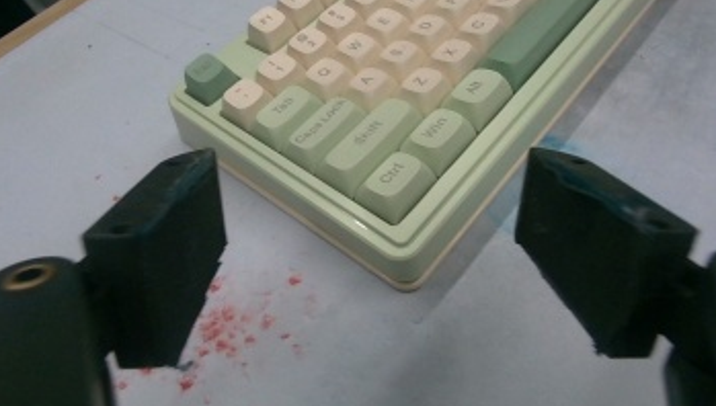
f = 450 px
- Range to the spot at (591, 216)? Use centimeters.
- It's roughly 8.6cm from the lens.
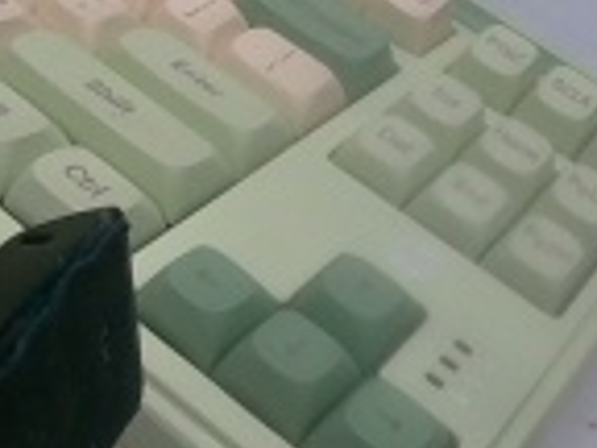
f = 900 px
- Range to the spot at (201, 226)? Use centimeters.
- It's roughly 17.0cm from the lens.
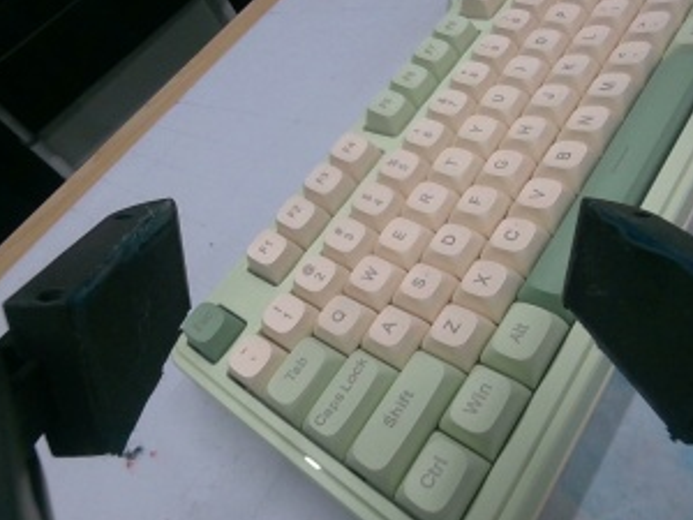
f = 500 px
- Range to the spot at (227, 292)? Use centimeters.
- It's roughly 20.7cm from the lens.
